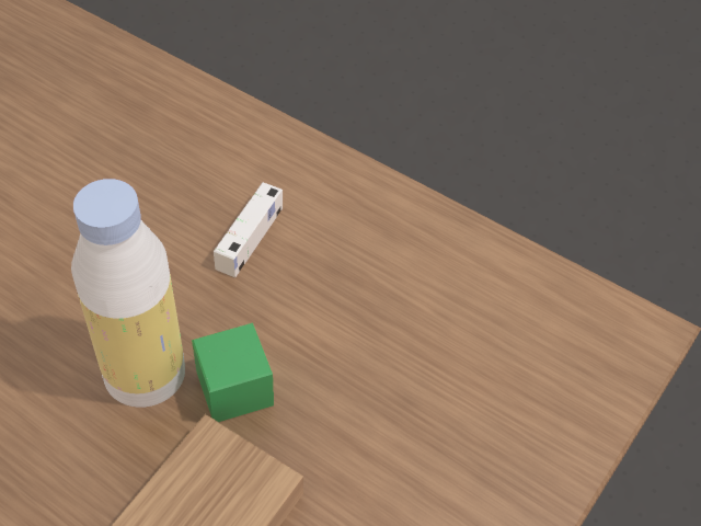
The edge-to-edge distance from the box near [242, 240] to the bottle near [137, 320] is 5.9 cm.
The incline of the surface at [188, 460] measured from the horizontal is 0 deg.
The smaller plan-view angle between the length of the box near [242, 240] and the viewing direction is 22 deg.
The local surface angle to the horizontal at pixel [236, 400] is 90 deg.
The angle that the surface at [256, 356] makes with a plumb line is 89 deg.
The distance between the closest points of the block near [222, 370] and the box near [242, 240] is 5.9 cm.
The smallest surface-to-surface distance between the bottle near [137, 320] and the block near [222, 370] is 0.7 cm.
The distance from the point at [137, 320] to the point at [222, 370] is 6.3 cm.
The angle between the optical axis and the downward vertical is 38 deg.
